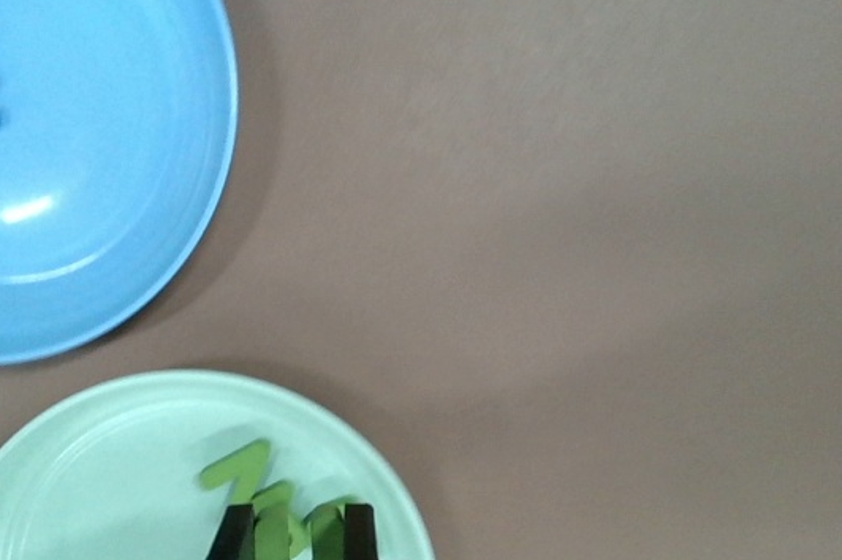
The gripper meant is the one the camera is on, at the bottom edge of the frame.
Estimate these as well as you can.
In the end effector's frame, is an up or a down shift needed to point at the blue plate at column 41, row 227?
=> up
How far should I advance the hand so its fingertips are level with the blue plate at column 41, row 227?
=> 4.0 in
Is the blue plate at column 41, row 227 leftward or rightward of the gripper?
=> left
